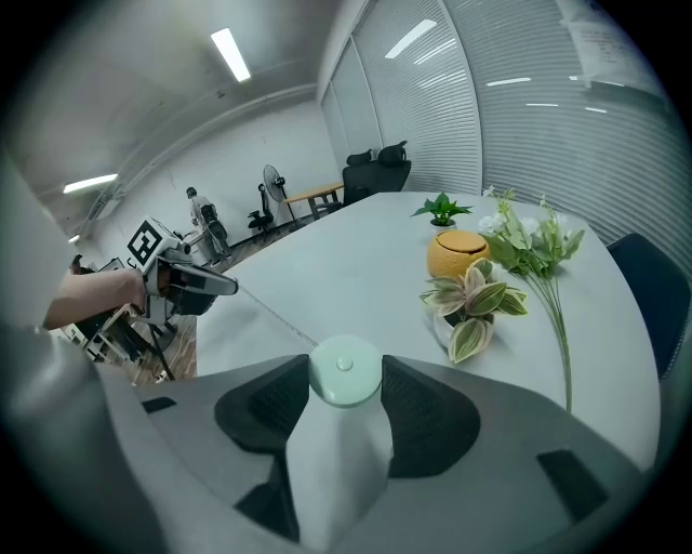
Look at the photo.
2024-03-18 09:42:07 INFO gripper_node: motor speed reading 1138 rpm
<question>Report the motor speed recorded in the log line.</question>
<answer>1138 rpm</answer>
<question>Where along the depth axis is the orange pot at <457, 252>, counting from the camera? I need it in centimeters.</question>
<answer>19.5 centimetres</answer>
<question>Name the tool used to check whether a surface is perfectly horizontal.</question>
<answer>A spirit level</answer>
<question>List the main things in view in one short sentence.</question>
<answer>There are a gripper, a green-topped object, a white table, plants, an orange container, flowers, chairs, a fan and a person.</answer>
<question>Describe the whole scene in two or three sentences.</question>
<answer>A fisheye camera looks past a gripper holding a white object with a pale green top, over a large white table. Potted plants, an orange container and a bunch of white flowers are on the right side of the table, while a hand on the left holds another device with a black-and-white marker. Behind them is an office with blinds, chairs, a fan and a person in the distance.</answer>
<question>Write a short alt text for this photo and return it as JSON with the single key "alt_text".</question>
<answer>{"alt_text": "Fisheye view of a gripper holding a pale green-capped object over a white table with plants in an office."}</answer>
